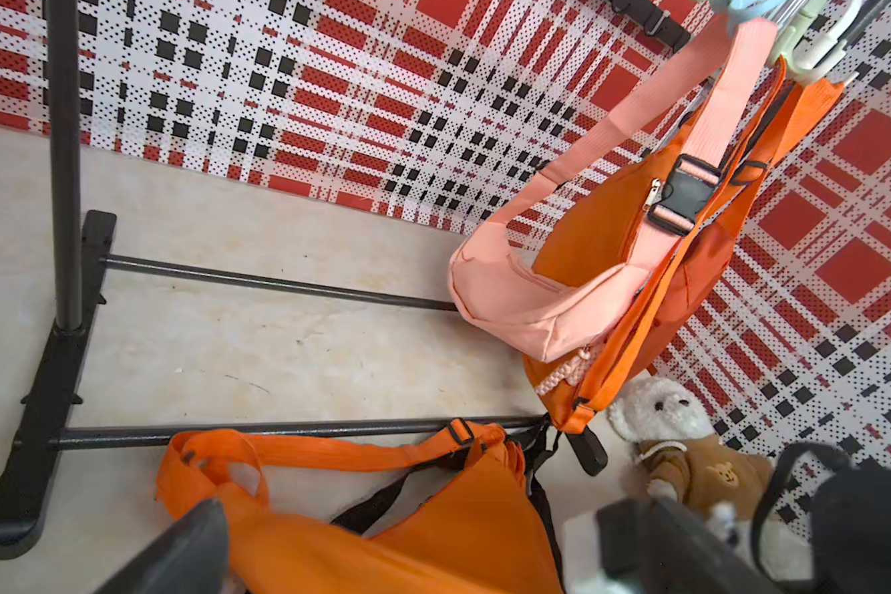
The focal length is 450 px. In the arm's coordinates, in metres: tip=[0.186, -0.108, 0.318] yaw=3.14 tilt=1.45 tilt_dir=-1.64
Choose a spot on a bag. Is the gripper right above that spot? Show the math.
Bag: pixel (393, 565)
Going straight down, the gripper lands: below the picture
Offset right in the picture ≈ 0.062 m
Offset up in the picture ≈ 0.072 m
Picture right, in the arm's axes = (cos(yaw), sin(yaw)) = (cos(3.14), sin(3.14)) = (-1.000, 0.002)
Picture up, in the arm's axes = (-sin(yaw), cos(yaw)) = (-0.002, -1.000)
Move = offset right × picture right + offset up × picture up = 0.062 × (-1.000, 0.002) + 0.072 × (-0.002, -1.000) = (-0.062, -0.072) m
New position = tip + move = (0.186, -0.108) + (-0.062, -0.072) = (0.124, -0.180) m
Length of the move = √((-0.062)² + (-0.072)²) = 0.095 m
Lined up (within 0.02 m)? 0.095 ≥ 0.02, so no
